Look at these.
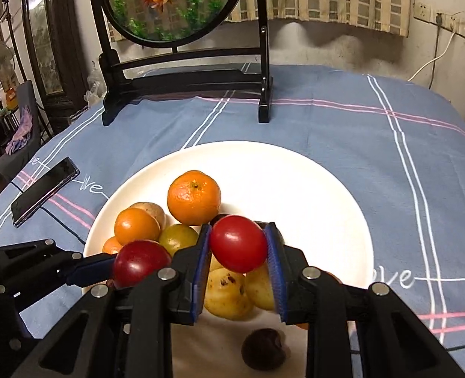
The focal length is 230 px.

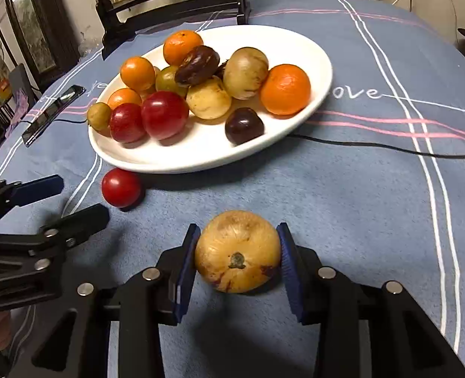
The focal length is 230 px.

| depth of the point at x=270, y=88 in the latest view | 16.4 cm |
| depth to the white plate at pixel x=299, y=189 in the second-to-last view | 22.6 cm |
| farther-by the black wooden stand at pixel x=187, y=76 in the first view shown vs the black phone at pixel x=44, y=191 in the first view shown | 11.5 cm |
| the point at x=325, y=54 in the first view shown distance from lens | 81.1 cm |
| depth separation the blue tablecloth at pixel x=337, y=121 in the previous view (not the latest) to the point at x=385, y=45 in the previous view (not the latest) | 34.9 cm |
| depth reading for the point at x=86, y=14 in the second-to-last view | 91.5 cm |
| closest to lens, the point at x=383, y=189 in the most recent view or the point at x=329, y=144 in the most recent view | the point at x=383, y=189 in the most recent view |
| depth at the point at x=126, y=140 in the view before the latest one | 35.9 cm |
